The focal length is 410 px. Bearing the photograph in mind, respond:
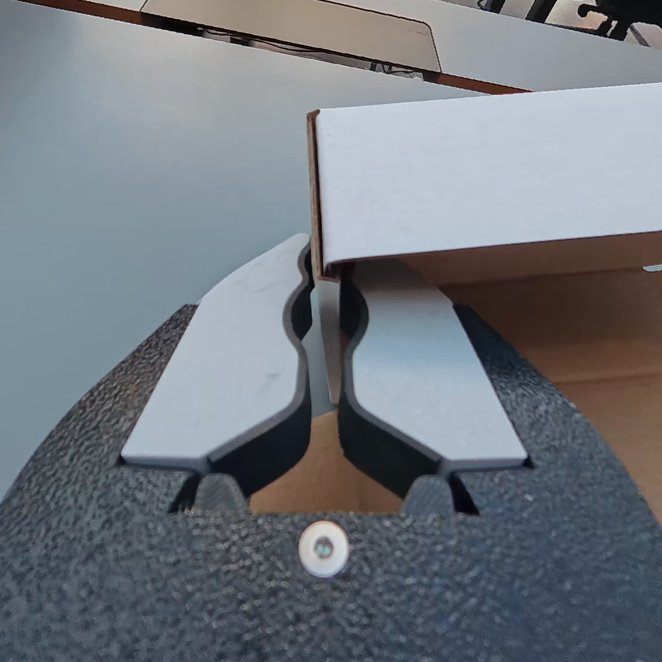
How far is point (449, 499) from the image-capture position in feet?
0.203

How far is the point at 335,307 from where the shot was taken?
199 millimetres

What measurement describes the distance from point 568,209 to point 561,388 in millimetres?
130

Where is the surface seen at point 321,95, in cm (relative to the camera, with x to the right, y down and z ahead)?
(-0.7, -17.8, 27.9)

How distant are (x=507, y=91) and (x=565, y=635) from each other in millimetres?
398

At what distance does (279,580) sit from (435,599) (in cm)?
1.8

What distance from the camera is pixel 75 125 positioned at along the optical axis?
22.0cm

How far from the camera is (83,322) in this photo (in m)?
0.173

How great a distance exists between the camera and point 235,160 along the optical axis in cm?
23.2

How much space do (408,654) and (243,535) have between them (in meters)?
0.022

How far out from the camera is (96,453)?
0.218 ft

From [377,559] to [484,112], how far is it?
0.333ft

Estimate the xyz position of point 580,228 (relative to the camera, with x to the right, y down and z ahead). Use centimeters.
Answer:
(5.2, -2.2, 8.2)

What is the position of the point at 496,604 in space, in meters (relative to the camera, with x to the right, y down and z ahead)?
(0.018, 0.029, 0.050)

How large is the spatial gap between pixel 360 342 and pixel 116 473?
48 millimetres

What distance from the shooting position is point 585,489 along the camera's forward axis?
0.209 feet

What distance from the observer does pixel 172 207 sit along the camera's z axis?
8.20 inches

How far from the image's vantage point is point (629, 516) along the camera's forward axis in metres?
0.061
